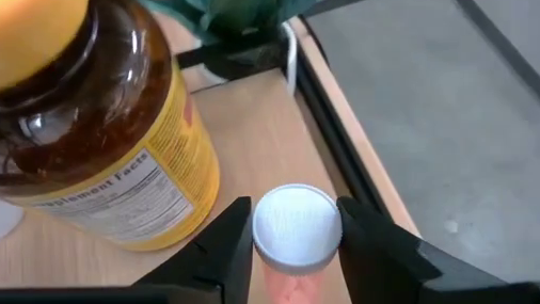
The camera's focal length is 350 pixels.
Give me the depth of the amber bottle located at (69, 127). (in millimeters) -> I'd say 90 millimeters.
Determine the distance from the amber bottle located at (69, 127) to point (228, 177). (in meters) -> About 0.115 meters apart.
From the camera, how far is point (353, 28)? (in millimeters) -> About 1533 millimeters from the camera.
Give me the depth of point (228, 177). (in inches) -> It's roughly 7.8 inches from the lens.
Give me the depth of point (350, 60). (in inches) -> Somewhere near 57.3 inches.
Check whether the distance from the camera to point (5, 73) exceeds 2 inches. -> Yep.
